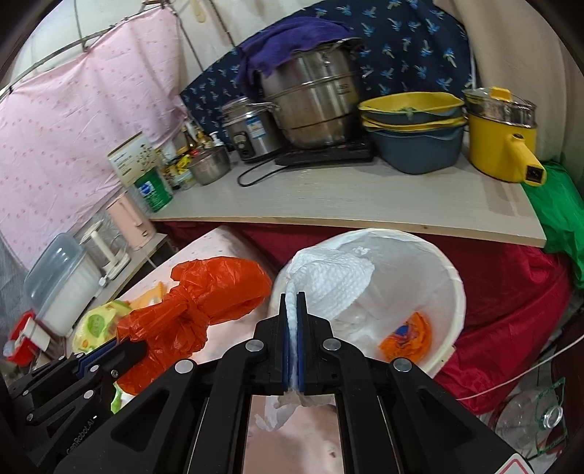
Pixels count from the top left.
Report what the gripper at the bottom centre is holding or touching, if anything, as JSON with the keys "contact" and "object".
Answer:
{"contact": true, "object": "thin, crumpled white sheet or bag"}
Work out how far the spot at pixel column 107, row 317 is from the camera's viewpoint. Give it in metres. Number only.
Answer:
0.315
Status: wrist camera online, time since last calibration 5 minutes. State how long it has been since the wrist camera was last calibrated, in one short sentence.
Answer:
It has been 5 minutes since the last calibration.
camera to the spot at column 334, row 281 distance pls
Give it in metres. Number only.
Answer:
0.152
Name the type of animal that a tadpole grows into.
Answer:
A frog or toad
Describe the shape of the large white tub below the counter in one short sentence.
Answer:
The tub is round with a wide, open top.
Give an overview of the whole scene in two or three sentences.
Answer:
This is a cluttered kitchen-like area with a long counter holding metal pots, stacked basins and a yellow pot. Below it are a white tub and dark red fabric, with assorted household items and a pink cloth on the left. Black robotic gripper parts reach in from the bottom, near crumpled white and orange-red items.
